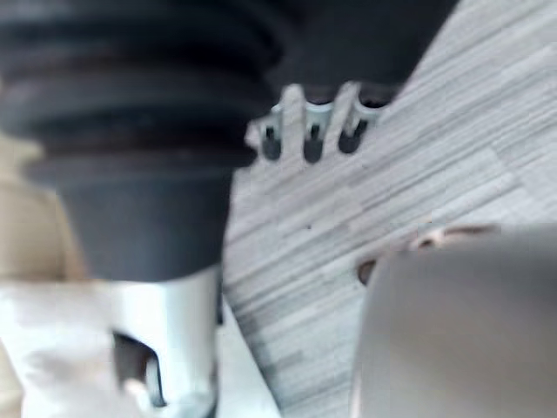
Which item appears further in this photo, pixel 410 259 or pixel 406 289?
pixel 410 259

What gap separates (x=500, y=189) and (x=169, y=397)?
0.65 m

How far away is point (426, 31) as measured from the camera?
0.178ft

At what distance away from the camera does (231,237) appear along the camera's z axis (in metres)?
0.66

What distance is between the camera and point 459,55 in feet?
1.89

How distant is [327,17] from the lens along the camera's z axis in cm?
4.9

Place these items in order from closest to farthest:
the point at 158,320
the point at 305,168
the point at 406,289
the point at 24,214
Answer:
the point at 158,320 → the point at 406,289 → the point at 24,214 → the point at 305,168

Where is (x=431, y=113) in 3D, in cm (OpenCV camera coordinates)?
(35.0, -23.0, 57.0)

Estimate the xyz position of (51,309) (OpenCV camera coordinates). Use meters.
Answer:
(-0.290, 0.120, 0.346)

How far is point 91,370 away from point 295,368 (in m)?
0.37

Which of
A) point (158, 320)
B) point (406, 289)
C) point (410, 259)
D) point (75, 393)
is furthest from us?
point (75, 393)

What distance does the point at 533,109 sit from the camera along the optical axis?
510mm

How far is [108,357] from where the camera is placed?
0.36m

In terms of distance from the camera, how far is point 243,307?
1.985 feet

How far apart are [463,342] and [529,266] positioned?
0.03 metres

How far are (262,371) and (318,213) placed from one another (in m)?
0.36

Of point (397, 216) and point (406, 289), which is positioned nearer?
point (406, 289)

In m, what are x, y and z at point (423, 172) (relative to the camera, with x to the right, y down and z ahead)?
(0.321, -0.097, 0.551)

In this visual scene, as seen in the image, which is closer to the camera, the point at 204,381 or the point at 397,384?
the point at 204,381

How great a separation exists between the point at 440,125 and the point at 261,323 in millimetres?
579

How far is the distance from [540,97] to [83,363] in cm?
91.1

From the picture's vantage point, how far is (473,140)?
53.4 cm

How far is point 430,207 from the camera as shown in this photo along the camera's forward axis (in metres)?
0.53
